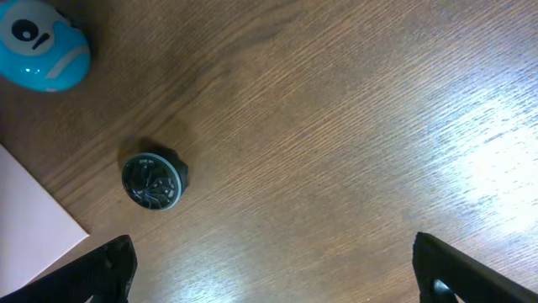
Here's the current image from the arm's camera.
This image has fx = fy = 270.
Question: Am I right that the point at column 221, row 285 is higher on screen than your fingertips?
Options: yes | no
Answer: no

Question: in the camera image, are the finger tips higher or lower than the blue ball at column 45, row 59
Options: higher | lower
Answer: lower

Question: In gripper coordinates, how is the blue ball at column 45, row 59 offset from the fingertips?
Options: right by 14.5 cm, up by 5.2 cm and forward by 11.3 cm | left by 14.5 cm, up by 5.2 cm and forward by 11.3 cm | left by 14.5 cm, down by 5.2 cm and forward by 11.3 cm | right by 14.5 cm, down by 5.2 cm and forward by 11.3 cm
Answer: left by 14.5 cm, up by 5.2 cm and forward by 11.3 cm

